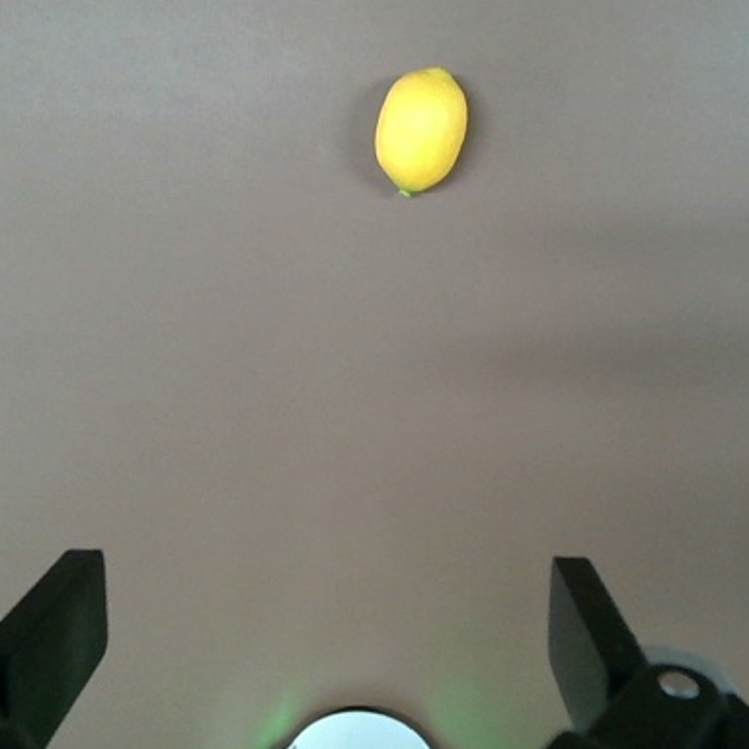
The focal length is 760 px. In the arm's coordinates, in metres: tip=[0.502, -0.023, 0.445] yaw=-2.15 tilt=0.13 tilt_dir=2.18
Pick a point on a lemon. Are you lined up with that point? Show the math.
Lemon: pixel (420, 133)
Spot straight below the gripper: (389, 270)
Gap right in the picture ≈ 0.025 m
Gap up in the picture ≈ 0.105 m
Picture right, in the arm's axes = (cos(yaw), sin(yaw)) = (cos(-2.15), sin(-2.15)) = (-0.547, -0.837)
Picture up, in the arm's axes = (-sin(yaw), cos(yaw)) = (0.837, -0.547)
Move = gap right × picture right + gap up × picture up = 0.025 × (-0.547, -0.837) + 0.105 × (0.837, -0.547) = (0.074, -0.078) m
Target = tip + move = (0.502, -0.023) + (0.074, -0.078) = (0.576, -0.101) m
Length of the move = √(0.074² + (-0.078)²) = 0.108 m
Lined up (within 0.02 m)? 0.108 ≥ 0.02, so no
